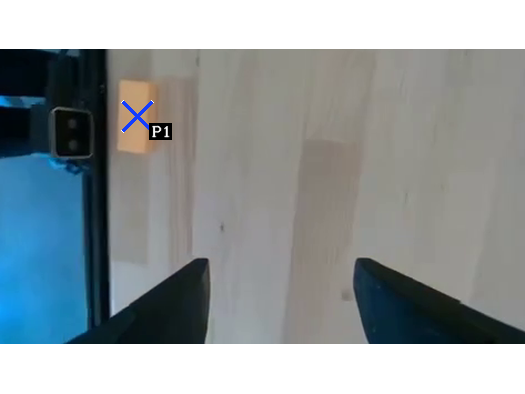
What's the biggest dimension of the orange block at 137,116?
65 millimetres
